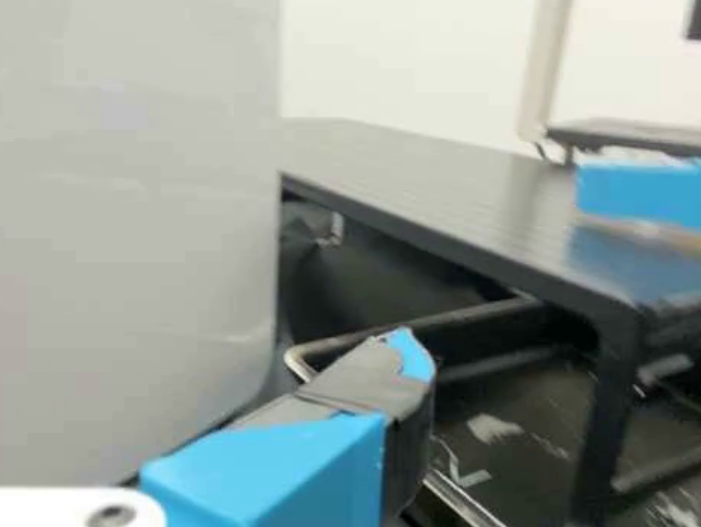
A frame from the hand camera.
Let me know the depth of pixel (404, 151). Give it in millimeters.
560 mm
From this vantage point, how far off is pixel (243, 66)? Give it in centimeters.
35.6 cm
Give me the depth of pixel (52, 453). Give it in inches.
12.3 in
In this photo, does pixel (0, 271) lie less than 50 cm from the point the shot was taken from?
yes
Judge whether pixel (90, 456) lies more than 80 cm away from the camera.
no
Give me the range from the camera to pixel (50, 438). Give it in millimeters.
311 mm
